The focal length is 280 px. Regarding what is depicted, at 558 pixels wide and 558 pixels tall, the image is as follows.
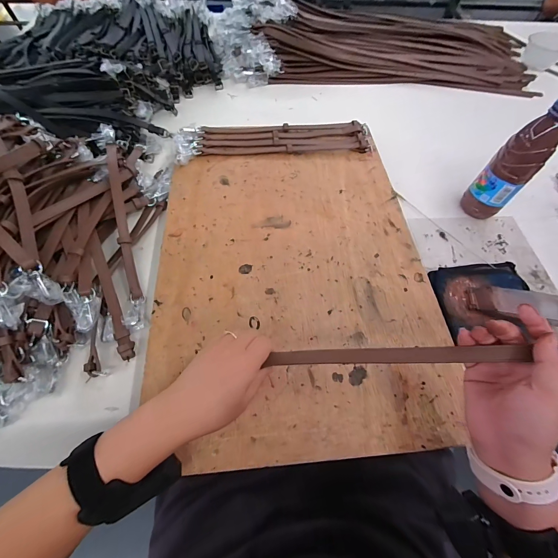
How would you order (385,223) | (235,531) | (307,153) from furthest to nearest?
1. (307,153)
2. (385,223)
3. (235,531)

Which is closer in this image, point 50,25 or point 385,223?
point 385,223

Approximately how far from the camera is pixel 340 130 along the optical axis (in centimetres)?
59.2

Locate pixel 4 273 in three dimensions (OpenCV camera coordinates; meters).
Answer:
(-0.334, -0.007, 0.345)

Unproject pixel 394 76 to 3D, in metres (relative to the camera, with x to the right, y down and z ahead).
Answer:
(0.314, -0.550, 0.772)

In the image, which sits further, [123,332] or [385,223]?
[385,223]

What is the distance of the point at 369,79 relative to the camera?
2.518 feet

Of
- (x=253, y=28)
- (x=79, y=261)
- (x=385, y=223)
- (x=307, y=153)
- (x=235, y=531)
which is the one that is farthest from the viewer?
(x=253, y=28)

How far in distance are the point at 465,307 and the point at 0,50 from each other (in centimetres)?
118.0

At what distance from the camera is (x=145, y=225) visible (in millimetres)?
503

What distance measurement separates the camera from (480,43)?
32.38 inches

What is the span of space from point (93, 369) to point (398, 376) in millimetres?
393

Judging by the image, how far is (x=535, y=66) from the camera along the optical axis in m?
0.862

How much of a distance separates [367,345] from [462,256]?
275mm

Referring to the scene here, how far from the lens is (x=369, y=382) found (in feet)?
1.158

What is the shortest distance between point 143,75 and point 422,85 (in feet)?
2.306

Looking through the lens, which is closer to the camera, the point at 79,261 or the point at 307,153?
the point at 79,261

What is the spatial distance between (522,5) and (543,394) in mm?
2806

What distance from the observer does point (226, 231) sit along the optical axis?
1.505 ft

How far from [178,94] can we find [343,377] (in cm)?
75.4

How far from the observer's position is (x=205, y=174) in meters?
0.525

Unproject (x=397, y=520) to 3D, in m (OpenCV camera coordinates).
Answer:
(0.170, 0.348, 0.409)

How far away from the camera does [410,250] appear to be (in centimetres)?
45.6
